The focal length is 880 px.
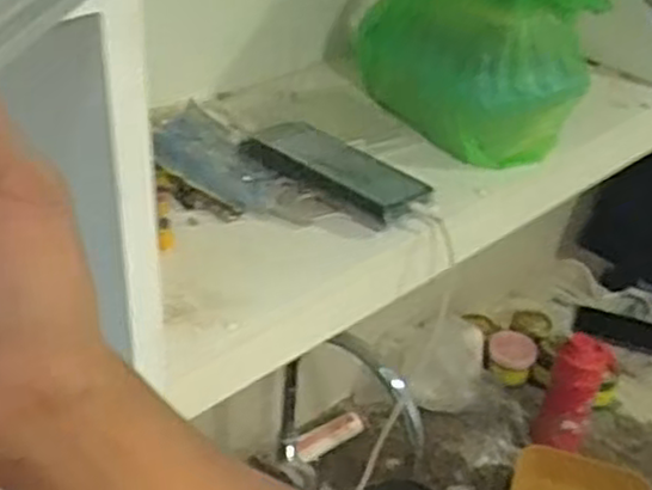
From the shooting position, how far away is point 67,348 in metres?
0.277

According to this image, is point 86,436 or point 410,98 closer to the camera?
point 86,436

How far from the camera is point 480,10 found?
0.819 meters

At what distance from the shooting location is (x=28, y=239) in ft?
0.884

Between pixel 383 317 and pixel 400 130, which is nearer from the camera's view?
pixel 400 130

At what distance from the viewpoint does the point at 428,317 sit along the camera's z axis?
1618mm

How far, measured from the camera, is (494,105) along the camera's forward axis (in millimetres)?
802

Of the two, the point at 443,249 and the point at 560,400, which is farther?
the point at 560,400

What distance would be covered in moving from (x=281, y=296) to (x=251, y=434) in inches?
27.17

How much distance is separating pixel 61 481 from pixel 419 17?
2.165 feet

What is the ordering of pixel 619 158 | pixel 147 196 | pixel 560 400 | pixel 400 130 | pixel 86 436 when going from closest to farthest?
1. pixel 86 436
2. pixel 147 196
3. pixel 400 130
4. pixel 619 158
5. pixel 560 400

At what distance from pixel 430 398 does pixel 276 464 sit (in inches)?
11.98

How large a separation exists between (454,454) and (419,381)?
13.1 centimetres

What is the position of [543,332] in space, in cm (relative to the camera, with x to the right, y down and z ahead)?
(38.3, 15.5, 157.4)

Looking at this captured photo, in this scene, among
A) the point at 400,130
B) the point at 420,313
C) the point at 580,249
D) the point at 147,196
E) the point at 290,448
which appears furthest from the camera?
the point at 580,249

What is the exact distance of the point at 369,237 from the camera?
760 mm

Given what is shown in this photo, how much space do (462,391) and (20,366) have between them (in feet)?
4.046

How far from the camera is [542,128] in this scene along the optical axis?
33.82 inches

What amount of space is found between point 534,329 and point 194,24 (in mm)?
901

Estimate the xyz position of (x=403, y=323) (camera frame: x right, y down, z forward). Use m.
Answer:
(0.138, 0.141, 1.594)

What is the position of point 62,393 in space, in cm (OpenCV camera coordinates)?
(-8.5, 4.8, 28.0)

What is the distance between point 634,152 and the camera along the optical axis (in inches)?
43.33

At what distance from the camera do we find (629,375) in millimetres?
1584
